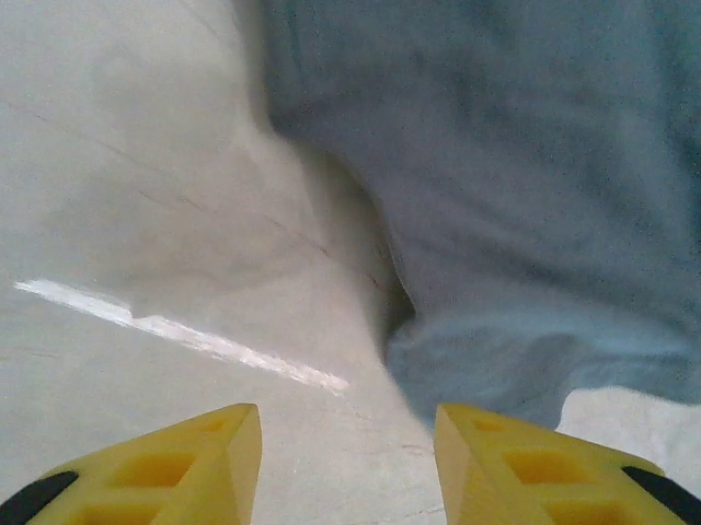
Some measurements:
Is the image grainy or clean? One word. Grainy
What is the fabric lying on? The fabric is lying on a pale, scuffed flat surface.
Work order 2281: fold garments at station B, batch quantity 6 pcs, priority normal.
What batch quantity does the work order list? The work order lists a batch quantity of 6 pcs.
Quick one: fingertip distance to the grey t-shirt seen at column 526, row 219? That's about 10.9 cm.
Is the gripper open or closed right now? The gripper is open, with a gap between its two fingers.
